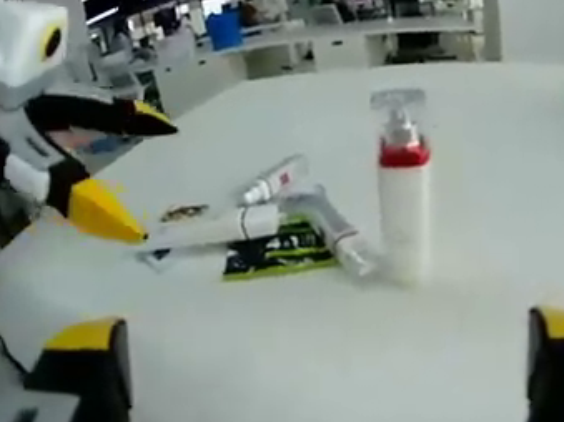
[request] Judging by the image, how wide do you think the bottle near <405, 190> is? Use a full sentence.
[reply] To fit around the bottle near <405, 190>, the fingers should spread 4 cm.
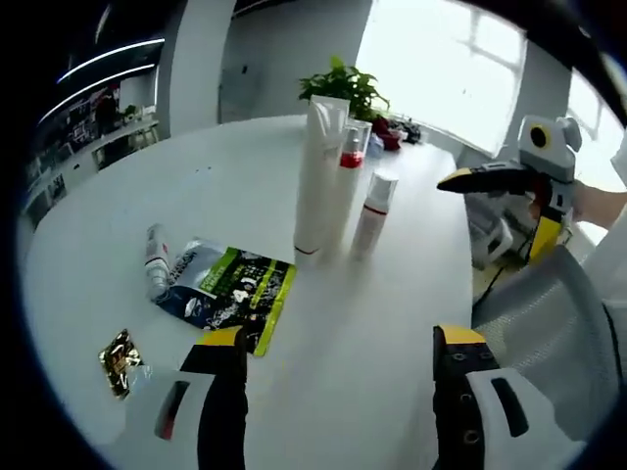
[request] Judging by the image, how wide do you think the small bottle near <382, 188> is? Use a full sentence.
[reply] To fit around the small bottle near <382, 188>, the fingers should spread 3 cm.
